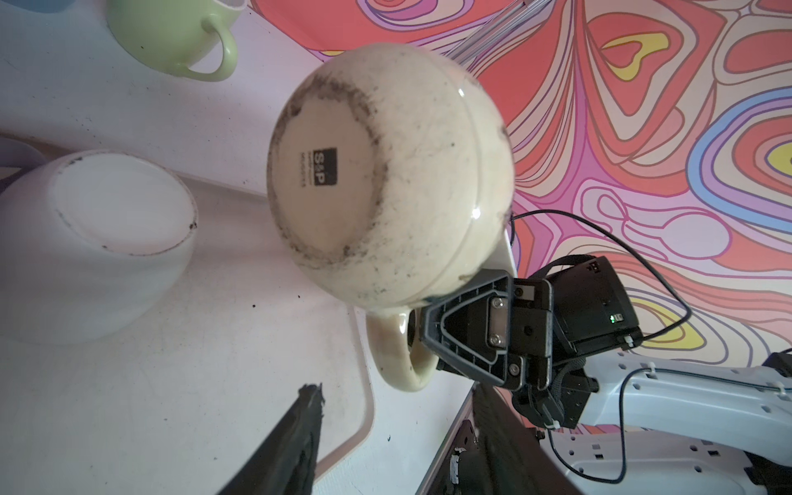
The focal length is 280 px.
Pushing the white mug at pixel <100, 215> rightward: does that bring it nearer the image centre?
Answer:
yes
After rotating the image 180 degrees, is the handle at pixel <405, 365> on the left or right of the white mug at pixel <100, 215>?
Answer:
left
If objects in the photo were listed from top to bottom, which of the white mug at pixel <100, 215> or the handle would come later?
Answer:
the handle
